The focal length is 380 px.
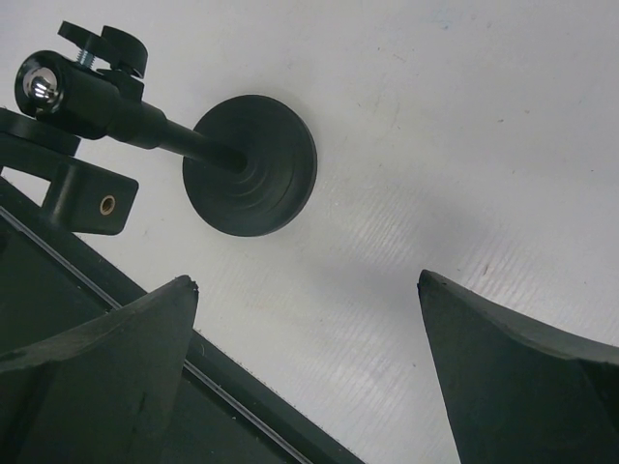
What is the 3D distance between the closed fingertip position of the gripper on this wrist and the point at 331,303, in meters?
0.139

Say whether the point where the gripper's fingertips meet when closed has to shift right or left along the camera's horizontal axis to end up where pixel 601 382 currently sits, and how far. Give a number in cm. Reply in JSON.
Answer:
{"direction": "right", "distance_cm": 4.5}

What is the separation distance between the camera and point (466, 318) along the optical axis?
0.341 ft

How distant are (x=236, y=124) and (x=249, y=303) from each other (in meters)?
0.141

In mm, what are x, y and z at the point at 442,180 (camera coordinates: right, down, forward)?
(92, -40, 262)

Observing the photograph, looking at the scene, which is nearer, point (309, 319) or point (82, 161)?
point (82, 161)

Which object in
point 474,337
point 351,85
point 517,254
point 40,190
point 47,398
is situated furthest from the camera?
point 40,190

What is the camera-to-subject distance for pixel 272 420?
0.298 meters

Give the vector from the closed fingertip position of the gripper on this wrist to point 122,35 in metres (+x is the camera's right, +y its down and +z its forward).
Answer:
(-0.079, -0.103, 0.009)

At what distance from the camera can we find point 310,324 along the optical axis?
0.288 m

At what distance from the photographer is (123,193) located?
0.144 m

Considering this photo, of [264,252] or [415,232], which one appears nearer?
[415,232]

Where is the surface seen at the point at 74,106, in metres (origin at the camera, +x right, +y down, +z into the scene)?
(-0.089, -0.049, 0.141)

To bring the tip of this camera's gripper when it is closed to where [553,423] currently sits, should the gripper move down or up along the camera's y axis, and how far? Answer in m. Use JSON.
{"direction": "down", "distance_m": 0.016}

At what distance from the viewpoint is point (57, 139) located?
13.8 centimetres

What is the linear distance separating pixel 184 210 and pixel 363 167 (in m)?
0.155

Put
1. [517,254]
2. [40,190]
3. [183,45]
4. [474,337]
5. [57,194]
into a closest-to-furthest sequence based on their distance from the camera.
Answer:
[474,337] → [57,194] → [517,254] → [183,45] → [40,190]

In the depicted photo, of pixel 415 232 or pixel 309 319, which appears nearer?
pixel 415 232

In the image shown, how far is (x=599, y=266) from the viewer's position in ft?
0.770

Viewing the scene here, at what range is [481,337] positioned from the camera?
9.6cm

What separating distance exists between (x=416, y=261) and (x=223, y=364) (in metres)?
0.176

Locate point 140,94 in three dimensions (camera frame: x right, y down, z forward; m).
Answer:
(-0.078, -0.065, 0.171)

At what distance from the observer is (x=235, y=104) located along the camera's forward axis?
0.968ft

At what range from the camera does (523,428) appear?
0.077 meters

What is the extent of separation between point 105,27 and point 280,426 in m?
0.282
